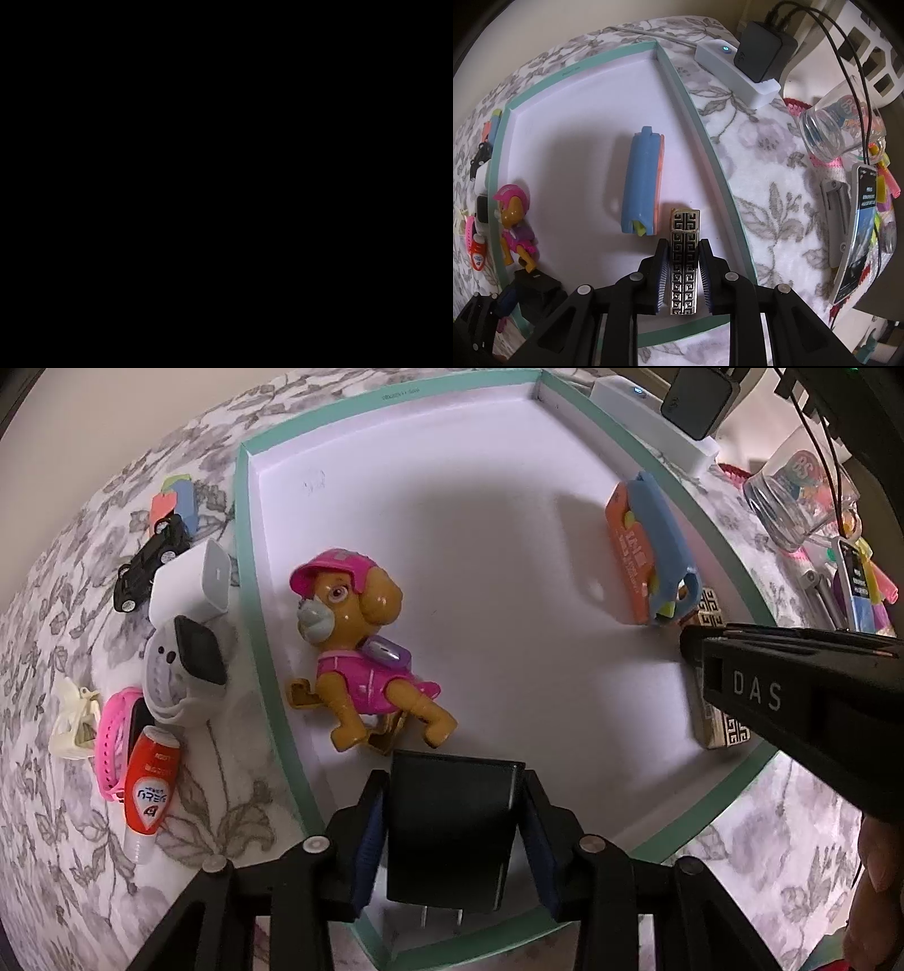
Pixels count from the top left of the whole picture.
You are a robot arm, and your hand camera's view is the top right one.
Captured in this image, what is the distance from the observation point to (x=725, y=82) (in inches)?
6.70

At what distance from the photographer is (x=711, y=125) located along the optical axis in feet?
0.52

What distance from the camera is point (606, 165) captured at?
5.54 inches

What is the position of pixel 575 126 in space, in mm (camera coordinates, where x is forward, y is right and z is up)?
(147, -111, 76)

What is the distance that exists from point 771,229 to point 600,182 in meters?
0.16

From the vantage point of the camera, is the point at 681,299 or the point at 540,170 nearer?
the point at 681,299

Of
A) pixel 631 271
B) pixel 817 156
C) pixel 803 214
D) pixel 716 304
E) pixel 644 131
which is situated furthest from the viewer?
pixel 817 156

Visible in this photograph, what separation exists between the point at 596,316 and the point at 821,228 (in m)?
0.22

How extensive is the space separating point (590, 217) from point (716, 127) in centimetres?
14.3

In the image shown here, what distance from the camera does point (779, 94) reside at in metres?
0.19

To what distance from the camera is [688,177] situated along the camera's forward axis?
0.14 metres

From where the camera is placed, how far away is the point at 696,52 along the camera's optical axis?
0.554ft

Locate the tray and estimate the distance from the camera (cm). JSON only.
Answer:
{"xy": [704, 136], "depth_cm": 12.7}

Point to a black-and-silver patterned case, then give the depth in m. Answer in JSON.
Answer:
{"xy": [685, 225], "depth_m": 0.120}

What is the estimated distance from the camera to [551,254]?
0.397ft

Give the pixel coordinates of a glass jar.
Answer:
(831, 129)

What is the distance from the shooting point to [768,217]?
0.14 m

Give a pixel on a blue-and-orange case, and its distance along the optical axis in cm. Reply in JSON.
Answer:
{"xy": [641, 180], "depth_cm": 9.8}

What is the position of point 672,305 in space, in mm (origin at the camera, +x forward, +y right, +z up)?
(108, -6, -77)

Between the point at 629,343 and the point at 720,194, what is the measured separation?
0.11 meters

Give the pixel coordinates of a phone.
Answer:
(859,234)

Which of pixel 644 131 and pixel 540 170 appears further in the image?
pixel 540 170
